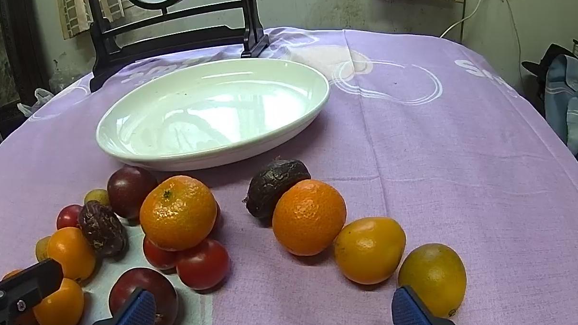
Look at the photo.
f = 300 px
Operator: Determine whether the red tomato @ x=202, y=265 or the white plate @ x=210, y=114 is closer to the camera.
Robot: the red tomato
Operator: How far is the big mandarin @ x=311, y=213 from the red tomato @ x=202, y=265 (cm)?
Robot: 6.6 centimeters
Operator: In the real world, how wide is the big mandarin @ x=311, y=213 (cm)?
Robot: 4.4 centimeters
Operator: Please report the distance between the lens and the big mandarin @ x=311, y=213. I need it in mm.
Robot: 157 millimeters
